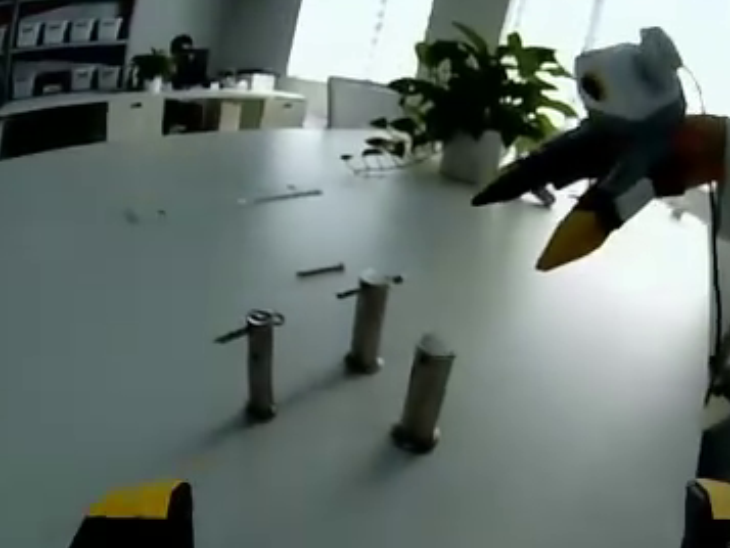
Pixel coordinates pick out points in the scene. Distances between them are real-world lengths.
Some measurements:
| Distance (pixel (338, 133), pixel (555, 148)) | 1.06 meters |
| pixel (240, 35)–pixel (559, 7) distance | 4.00 meters |
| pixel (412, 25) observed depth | 3.03 meters |
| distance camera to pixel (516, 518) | 0.18 meters |
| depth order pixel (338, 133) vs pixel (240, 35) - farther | pixel (240, 35) |
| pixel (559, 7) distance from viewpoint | 2.14 meters |
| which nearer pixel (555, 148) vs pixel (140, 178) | pixel (555, 148) |
